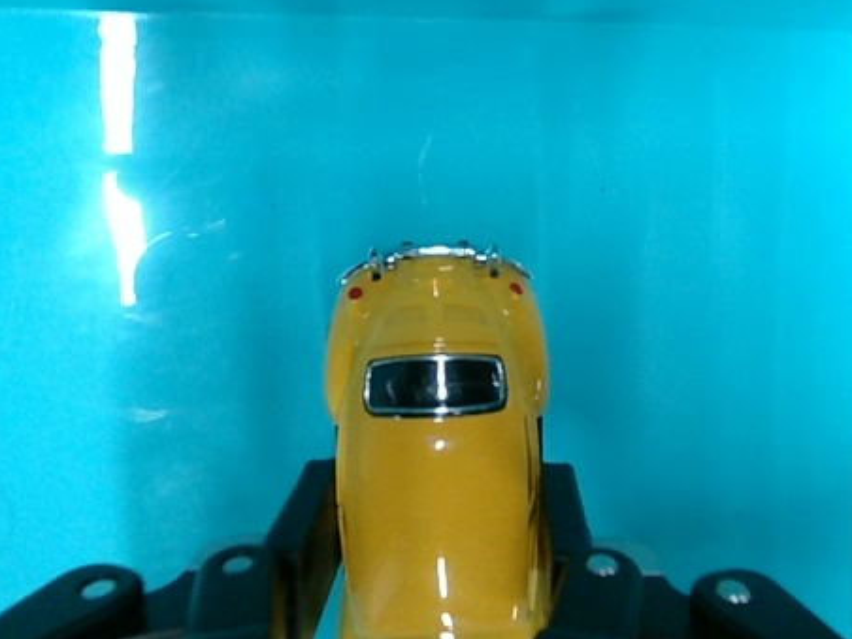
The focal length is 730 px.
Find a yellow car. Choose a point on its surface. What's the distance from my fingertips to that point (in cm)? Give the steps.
Where the fingertips would meet: at (438, 503), depth ≈ 16.4 cm
Yellow car: at (438, 379), depth ≈ 14.0 cm
Ahead = object depth - fingertip depth = 14.0 - 16.4 = -2.4 cm
Right of the fingertips ≈ 0.1 cm
Down from the fingertips ≈ -3.3 cm
Distance = √(ahead² + right² + down²) = √((-2.4)² + 0.1² + (-3.3)²) = 4.1 cm
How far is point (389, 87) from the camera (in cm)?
18.7
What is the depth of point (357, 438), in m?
0.139
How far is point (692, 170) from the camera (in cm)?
21.5
